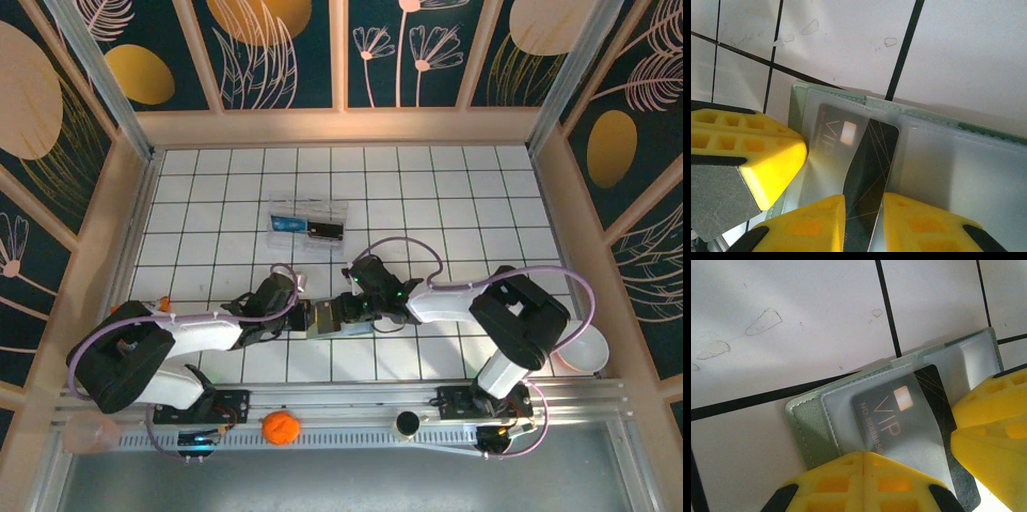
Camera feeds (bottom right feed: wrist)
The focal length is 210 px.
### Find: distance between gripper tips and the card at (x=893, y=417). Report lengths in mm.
Approx. 26 mm.

